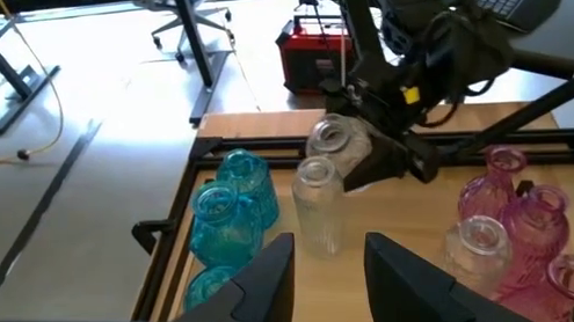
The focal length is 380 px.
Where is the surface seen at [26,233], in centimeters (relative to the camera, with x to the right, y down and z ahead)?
(-124.0, 34.5, 177.0)

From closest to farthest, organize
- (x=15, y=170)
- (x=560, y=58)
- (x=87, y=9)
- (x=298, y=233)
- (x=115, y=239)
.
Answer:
(x=298, y=233), (x=560, y=58), (x=115, y=239), (x=15, y=170), (x=87, y=9)

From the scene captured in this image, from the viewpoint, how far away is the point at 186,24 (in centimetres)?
216.9

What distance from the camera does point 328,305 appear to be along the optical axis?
0.398 meters

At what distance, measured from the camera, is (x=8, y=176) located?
2071 millimetres

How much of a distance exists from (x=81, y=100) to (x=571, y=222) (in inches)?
105.46

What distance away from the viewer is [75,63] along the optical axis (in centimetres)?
284.2

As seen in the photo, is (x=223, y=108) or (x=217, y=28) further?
(x=217, y=28)

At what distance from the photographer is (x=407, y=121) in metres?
0.411

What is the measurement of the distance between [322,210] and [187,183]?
16.42 inches

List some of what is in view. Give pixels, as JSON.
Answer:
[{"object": "clear vase", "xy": [331, 138]}]

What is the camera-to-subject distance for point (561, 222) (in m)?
0.314

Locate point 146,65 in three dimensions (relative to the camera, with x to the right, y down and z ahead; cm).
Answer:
(-98.8, -67.1, 269.4)

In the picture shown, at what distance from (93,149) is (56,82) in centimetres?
91.0

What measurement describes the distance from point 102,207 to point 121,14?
2151 mm

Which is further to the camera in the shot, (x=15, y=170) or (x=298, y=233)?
(x=15, y=170)

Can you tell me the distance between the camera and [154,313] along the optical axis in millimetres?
568

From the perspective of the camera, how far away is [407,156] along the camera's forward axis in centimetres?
39.1
